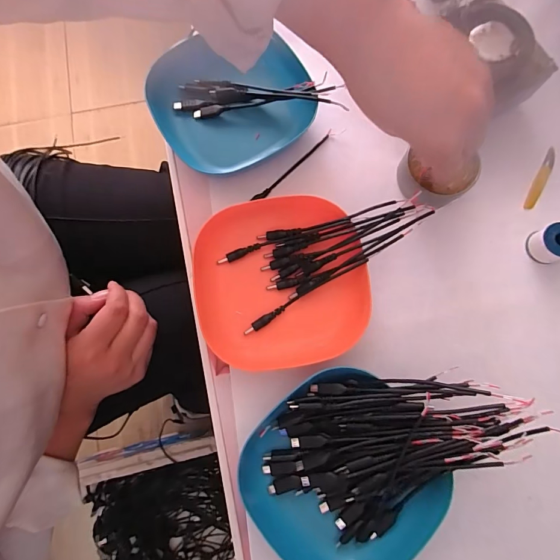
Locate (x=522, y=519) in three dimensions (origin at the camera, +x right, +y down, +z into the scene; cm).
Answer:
(19.5, 19.2, 28.8)

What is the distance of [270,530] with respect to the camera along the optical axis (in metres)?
0.270

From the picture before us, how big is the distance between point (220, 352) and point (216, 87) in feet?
0.818

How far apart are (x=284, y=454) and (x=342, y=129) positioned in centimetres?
29.2

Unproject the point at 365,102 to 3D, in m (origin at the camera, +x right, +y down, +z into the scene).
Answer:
(0.056, -0.115, 0.235)

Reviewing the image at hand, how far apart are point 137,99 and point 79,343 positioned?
33.69 inches

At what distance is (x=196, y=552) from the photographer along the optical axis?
709mm

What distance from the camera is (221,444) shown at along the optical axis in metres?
0.302

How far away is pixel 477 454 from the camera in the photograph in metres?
0.252

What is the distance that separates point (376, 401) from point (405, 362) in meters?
0.048

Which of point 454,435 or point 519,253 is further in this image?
point 519,253

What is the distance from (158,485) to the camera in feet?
2.323

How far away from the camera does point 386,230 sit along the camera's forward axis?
29.0 cm

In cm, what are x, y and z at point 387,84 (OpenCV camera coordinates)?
(6.4, -11.7, 21.5)

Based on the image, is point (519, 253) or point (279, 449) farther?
point (519, 253)

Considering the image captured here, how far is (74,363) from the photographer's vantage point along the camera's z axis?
29.4 cm

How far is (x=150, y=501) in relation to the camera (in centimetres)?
70.1

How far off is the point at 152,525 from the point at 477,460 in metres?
0.682

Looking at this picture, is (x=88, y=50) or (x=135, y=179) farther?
(x=88, y=50)

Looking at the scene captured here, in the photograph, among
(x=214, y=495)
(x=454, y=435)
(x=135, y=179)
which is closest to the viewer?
(x=454, y=435)

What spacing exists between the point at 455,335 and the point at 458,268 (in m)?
0.059

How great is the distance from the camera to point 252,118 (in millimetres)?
352

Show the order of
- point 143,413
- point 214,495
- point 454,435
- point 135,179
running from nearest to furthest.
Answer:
point 454,435 → point 135,179 → point 214,495 → point 143,413
